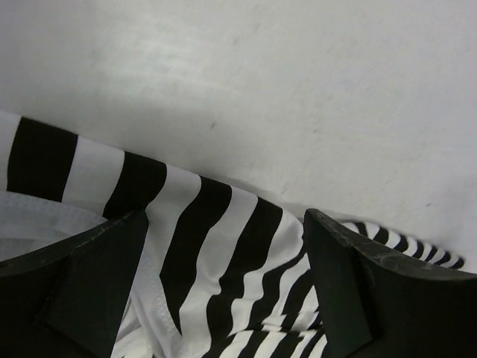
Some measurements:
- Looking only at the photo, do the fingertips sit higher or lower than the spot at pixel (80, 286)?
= higher
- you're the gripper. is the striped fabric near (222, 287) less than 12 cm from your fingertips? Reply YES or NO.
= YES
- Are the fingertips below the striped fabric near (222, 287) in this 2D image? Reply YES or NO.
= NO
